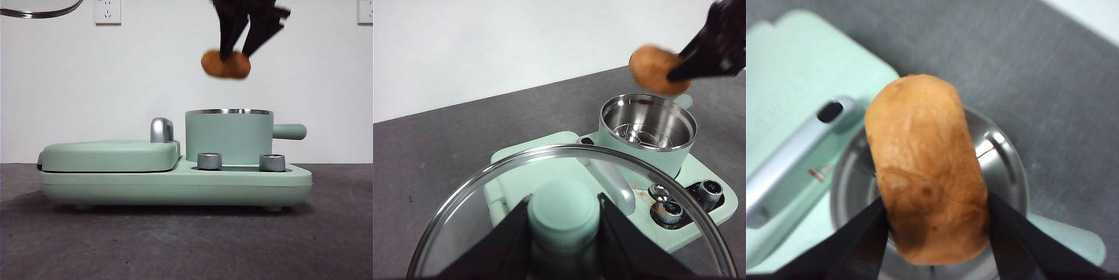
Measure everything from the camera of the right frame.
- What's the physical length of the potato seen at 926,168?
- It measures roughly 87mm.
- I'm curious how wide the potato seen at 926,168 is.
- About 45mm.
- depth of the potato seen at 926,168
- I'd estimate 108mm.
